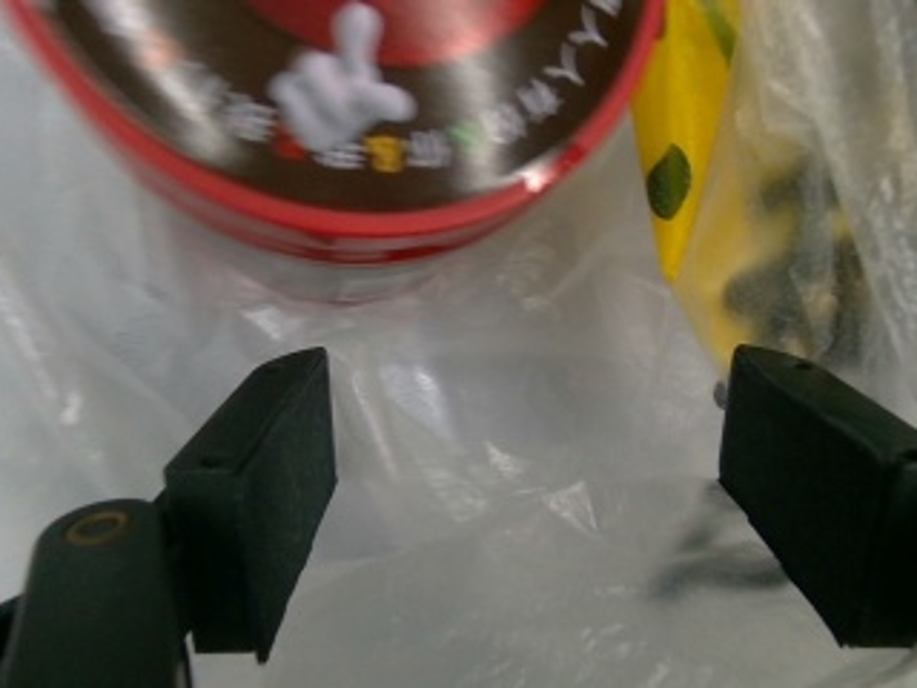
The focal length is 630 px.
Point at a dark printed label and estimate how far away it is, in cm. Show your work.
Position in the image: (348, 133)
Endpoints: (118, 106), (600, 106)
Span in the image = 600 - 118 = 482 px
Actual span ≈ 4.4 cm
Distance = focal length * actual span / span in the image = 630 * 4.4 / 482 = 5.8 cm
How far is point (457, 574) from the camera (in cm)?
13.5
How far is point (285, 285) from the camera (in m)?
0.126
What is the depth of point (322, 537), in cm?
12.3
